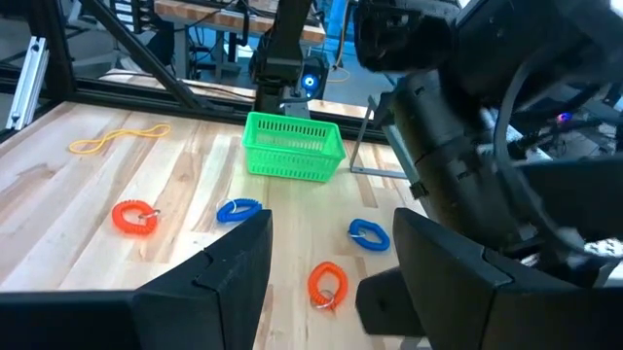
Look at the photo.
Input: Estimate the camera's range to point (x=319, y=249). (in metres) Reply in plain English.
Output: The depth of point (x=319, y=249) is 0.388 m.
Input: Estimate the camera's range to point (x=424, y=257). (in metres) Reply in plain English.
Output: The depth of point (x=424, y=257) is 0.084 m.
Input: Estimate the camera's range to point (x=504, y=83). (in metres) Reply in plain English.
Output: The depth of point (x=504, y=83) is 0.151 m.
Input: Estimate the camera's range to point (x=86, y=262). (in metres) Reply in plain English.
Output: The depth of point (x=86, y=262) is 0.315 m.
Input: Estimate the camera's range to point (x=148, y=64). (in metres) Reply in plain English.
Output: The depth of point (x=148, y=64) is 0.535 m.
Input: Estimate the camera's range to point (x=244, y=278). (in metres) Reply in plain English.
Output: The depth of point (x=244, y=278) is 0.073 m.
